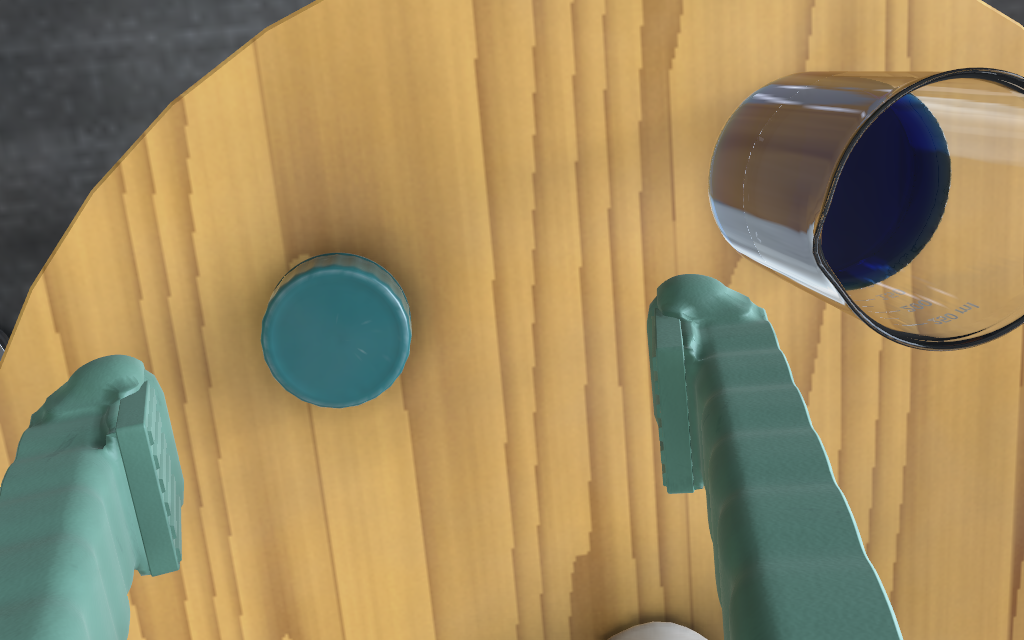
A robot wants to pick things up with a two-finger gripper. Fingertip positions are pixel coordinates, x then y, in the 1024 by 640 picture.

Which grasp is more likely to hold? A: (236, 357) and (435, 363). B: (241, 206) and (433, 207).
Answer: A

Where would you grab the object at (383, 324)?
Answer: [[230, 306], [441, 342]]

